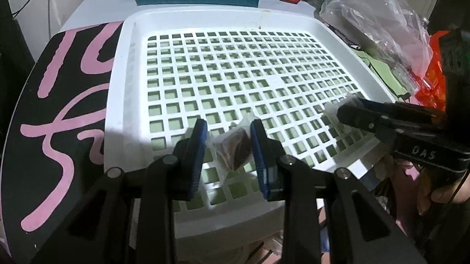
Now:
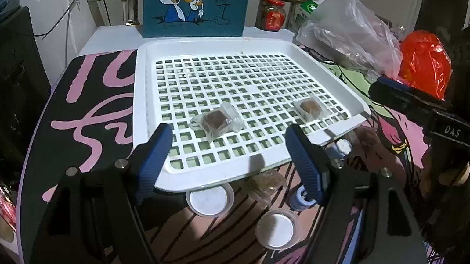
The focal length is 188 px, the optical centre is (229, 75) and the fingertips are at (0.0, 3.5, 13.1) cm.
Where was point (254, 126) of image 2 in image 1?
[280, 141]
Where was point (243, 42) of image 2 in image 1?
[261, 14]
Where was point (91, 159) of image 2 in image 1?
[62, 184]
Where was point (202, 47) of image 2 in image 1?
[209, 19]
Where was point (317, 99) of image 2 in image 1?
[354, 101]
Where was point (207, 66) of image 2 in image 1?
[216, 45]
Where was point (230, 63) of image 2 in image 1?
[245, 41]
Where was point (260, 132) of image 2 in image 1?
[287, 151]
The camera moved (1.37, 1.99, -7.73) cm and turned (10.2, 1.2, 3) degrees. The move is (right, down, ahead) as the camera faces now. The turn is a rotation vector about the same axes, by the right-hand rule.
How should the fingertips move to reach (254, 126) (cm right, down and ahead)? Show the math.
In image 1: (280, 141)
Lens distortion: small
With the camera's turn undone = (280, 141) rotated by (-10.2, -1.2, -3) degrees = (284, 178)
Parallax in y = 178 − 126 = 52 px
Pixels from centre = 178 − 75 = 103 px
Depth = (focal length × move down − pixels from centre × move ahead) / parallax = (188 × 1.99 − 103 × (-7.73)) / 52 = (374.12 − (-796.19)) / 52 = 1170.31 / 52 = 22.5 cm
Right of the camera ≈ 3.2 cm
Down from the camera ≈ 6.2 cm
From the fingertips = (right, down, depth) − fingertips = (3.2, 6.2, 22.5) − (0.0, 3.5, 13.1) = (3.2, 2.7, 9.4) cm
Between the fingers? no
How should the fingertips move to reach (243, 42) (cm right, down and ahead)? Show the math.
In image 1: (261, 14)
Lens distortion: too large to triangulate
Estimated depth ≈ 37.2 cm
Right of the camera ≈ 2.9 cm
Down from the camera ≈ -6.8 cm
From the fingertips = (right, down, depth) − fingertips = (2.9, -6.8, 37.2) − (0.0, 3.5, 13.1) = (2.9, -10.3, 24.1) cm
Between the fingers? no
